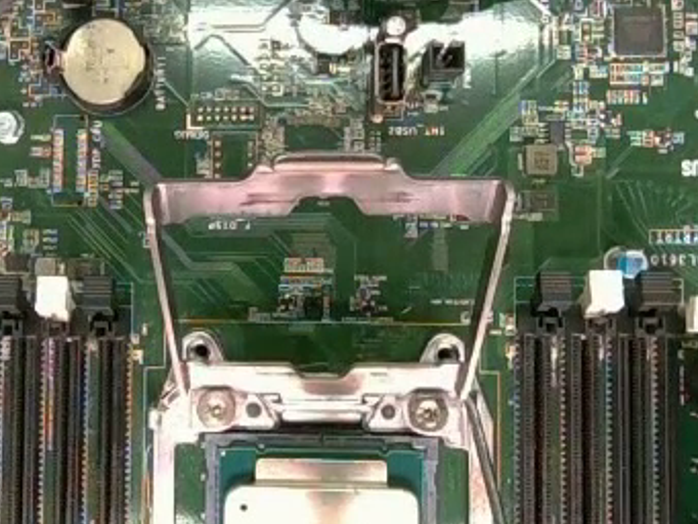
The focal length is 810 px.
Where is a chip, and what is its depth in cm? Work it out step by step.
Pixel: (635, 25)
Edges: (613, 31), (664, 31)
Span in the image = 664 - 613 = 51 px
True span ≈ 1.1 cm
Depth = focal length · true span / span in the image = 810 · 1.1 / 51 = 17.5 cm
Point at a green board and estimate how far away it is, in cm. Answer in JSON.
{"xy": [586, 97], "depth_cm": 18.4}
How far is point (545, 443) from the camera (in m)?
0.177
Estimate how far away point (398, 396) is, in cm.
17.6
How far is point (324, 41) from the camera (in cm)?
18.8
